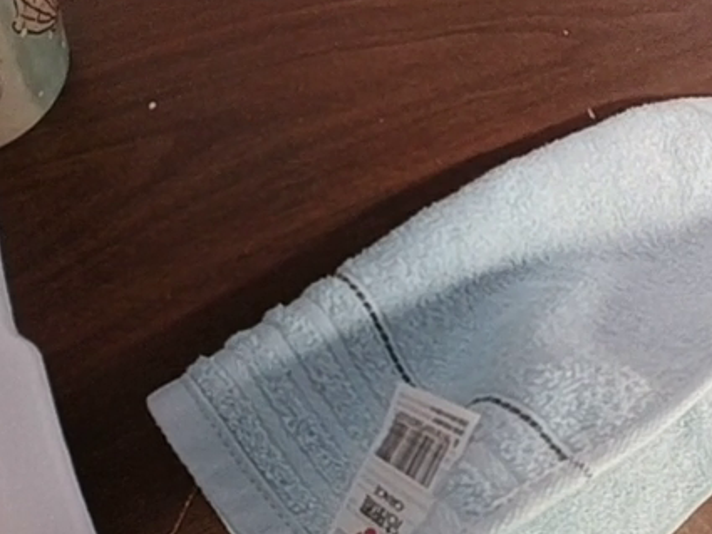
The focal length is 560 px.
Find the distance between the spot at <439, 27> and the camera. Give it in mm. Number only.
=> 253
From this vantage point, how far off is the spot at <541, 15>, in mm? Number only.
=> 271
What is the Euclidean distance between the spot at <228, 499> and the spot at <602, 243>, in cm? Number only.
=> 17.4
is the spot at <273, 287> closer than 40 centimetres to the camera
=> Yep.
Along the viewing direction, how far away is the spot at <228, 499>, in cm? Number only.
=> 16.5
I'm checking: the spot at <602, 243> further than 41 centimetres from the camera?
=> Nope.
